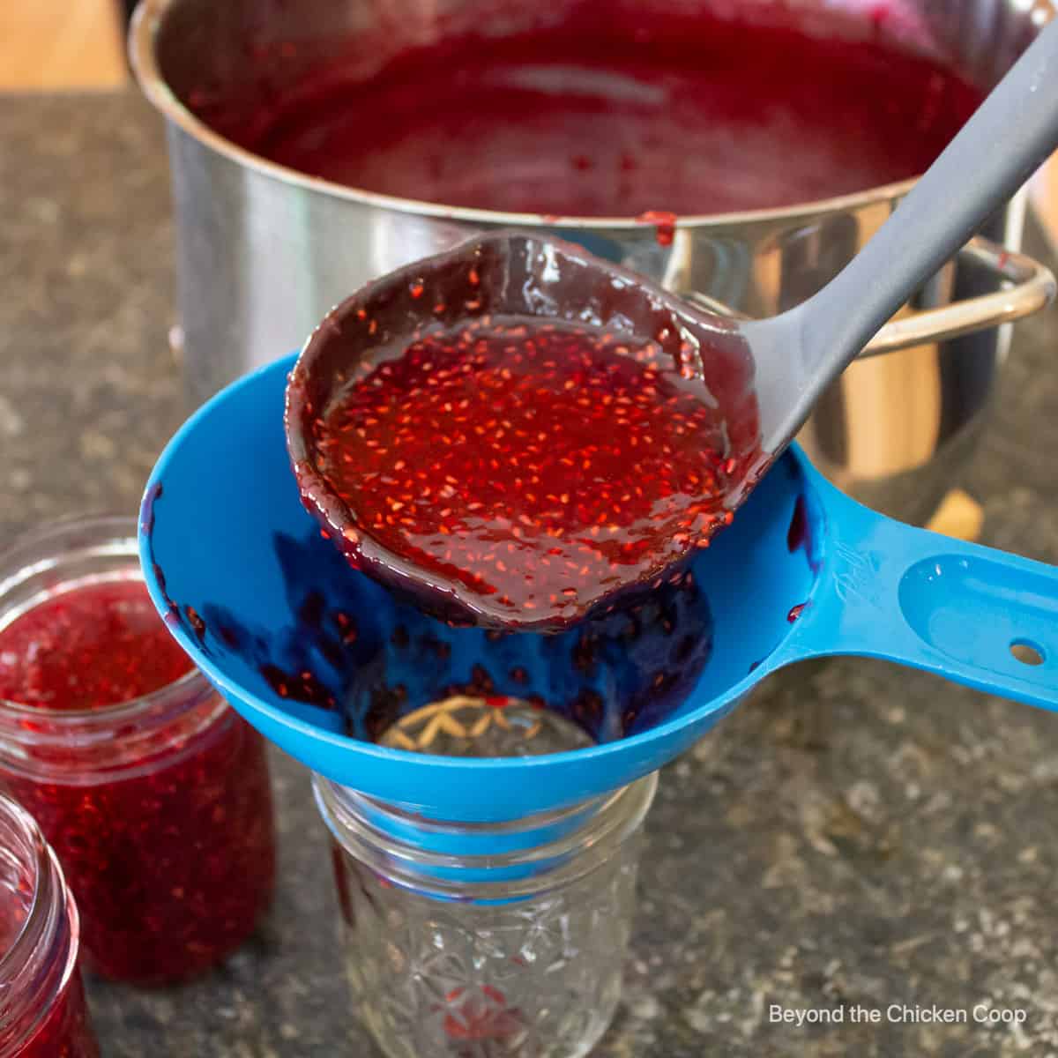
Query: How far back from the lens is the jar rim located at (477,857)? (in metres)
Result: Around 0.421 m
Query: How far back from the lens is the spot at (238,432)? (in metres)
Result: Around 0.427 m
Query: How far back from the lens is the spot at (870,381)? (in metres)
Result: Around 0.483 m
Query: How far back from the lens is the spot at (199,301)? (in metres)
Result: Around 0.518 m
